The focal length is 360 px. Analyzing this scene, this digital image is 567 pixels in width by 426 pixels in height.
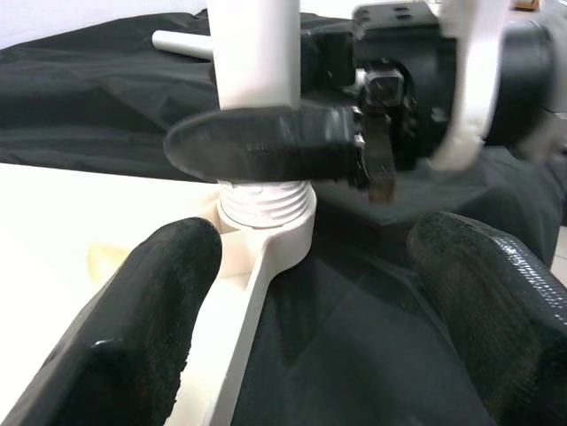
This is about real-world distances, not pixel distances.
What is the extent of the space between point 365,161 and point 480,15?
53mm

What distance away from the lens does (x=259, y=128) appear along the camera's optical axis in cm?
11.3

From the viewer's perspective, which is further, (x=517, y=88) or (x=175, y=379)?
(x=517, y=88)

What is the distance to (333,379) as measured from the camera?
16.3 centimetres

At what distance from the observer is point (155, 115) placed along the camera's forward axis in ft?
1.110

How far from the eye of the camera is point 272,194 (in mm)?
164

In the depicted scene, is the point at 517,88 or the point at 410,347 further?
the point at 410,347

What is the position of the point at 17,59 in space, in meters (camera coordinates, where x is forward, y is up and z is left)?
(0.429, 0.186, 0.326)

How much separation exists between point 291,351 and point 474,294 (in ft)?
0.389

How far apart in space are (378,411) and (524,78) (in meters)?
0.138

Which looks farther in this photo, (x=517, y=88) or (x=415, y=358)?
(x=415, y=358)

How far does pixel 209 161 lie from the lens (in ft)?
0.407

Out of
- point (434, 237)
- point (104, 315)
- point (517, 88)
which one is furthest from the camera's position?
point (517, 88)

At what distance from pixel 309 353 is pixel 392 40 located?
137mm

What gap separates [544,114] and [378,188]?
0.059 m

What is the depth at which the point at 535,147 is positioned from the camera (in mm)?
126

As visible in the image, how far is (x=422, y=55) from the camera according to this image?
10.9cm

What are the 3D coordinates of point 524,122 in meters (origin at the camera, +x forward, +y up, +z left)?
(0.120, 0.031, -0.080)

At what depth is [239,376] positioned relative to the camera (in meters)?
0.156

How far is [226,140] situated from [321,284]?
0.116 m

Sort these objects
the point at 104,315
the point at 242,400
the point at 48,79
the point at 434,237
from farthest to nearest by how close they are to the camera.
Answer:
the point at 48,79, the point at 242,400, the point at 434,237, the point at 104,315

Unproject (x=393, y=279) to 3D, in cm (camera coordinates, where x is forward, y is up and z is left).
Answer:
(20.8, -3.7, -6.1)

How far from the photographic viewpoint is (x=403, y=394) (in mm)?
158
